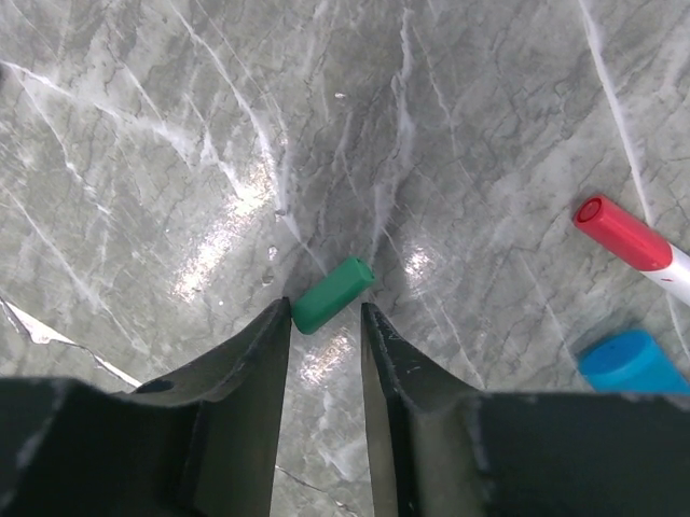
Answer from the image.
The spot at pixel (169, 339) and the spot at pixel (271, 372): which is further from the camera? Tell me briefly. Probably the spot at pixel (169, 339).
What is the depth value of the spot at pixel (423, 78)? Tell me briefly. About 12.6cm.
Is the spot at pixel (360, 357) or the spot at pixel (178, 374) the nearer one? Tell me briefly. Looks like the spot at pixel (178, 374).
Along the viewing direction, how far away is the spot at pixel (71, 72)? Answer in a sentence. The depth is 12.7cm.
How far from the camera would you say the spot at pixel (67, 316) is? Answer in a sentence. That's 15.6cm.
